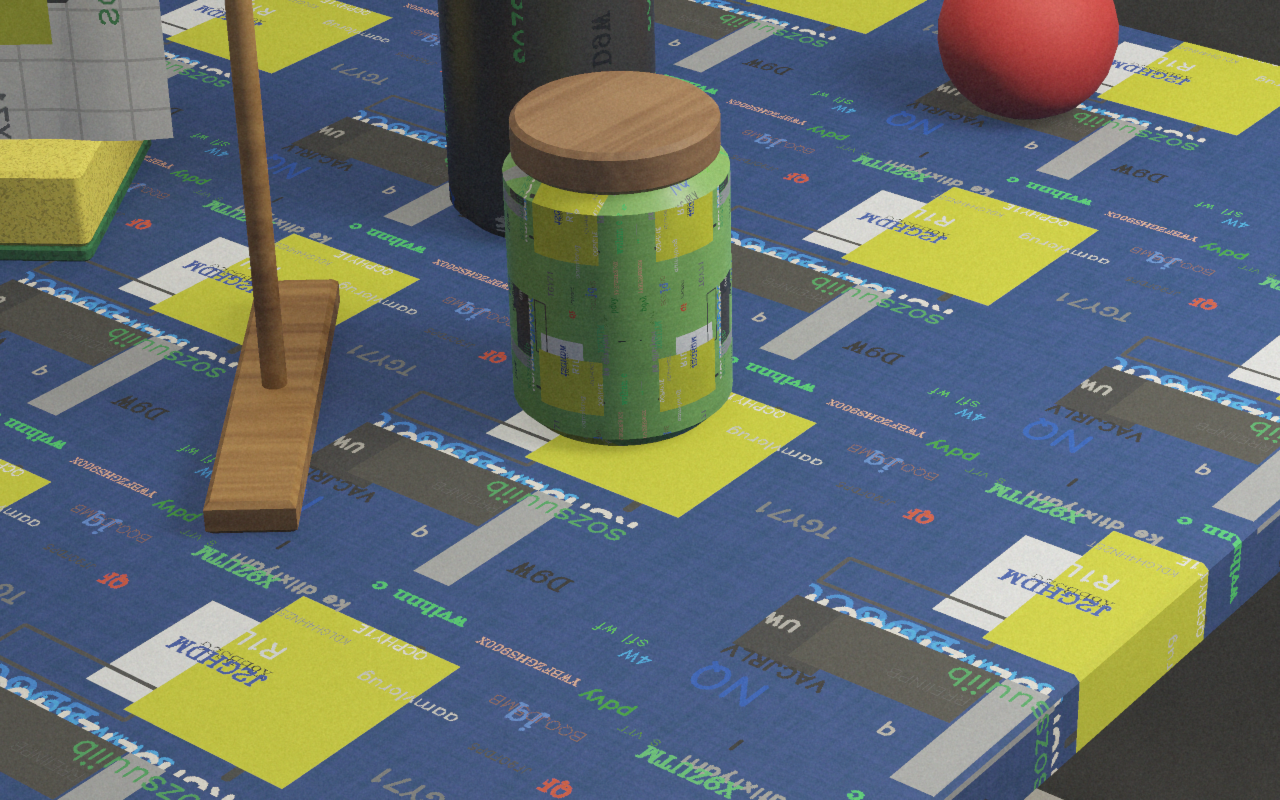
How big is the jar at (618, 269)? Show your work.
Actual span ~ 12.6 cm
Edge pixels: (612, 71), (624, 445)
Span in pixels = sqrt((624 - 612)**2 + (445 - 71)**2) = 374 px
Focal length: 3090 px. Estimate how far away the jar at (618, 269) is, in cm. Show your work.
Depth = focal length * actual span / span in pixels = 3090 * 12.6 / 374 = 104.1 cm
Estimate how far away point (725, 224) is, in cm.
102.6
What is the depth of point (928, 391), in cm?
107.2
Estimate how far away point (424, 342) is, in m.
1.11
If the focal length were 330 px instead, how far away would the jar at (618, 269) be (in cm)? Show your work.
Depth = focal length * actual span / span in pixels = 330 * 12.6 / 374 = 11.1 cm
